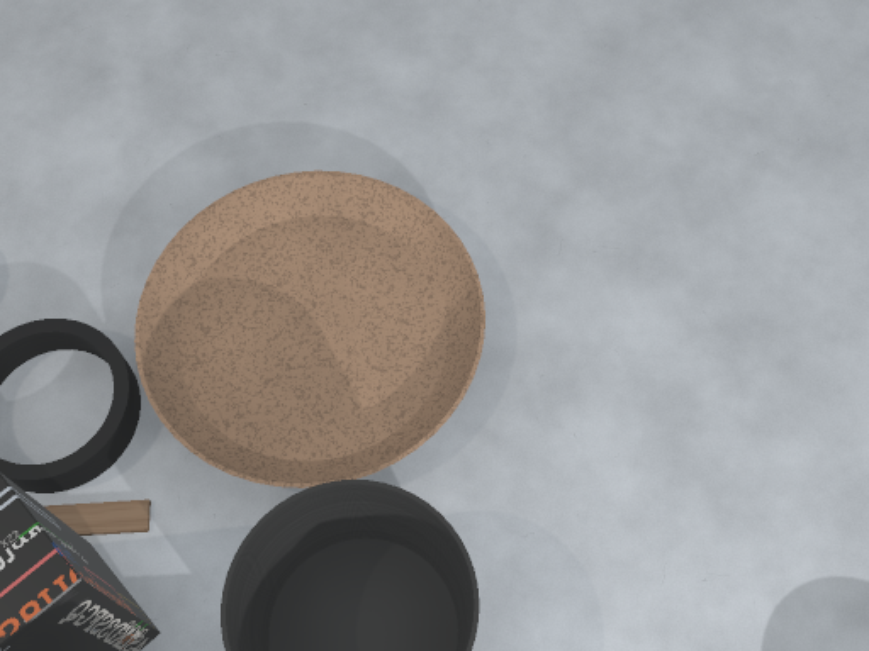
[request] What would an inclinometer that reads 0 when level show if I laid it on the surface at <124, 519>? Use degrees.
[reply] 0
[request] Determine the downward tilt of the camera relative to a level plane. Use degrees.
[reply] 65
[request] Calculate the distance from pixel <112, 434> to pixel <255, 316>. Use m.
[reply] 0.103
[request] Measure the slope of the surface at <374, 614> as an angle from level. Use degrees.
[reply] 0
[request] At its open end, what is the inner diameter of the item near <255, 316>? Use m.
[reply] 0.187
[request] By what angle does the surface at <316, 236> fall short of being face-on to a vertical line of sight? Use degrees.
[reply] 0
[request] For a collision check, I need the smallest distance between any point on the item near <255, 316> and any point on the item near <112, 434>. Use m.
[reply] 0.006
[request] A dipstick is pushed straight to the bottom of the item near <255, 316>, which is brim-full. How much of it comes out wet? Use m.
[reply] 0.017
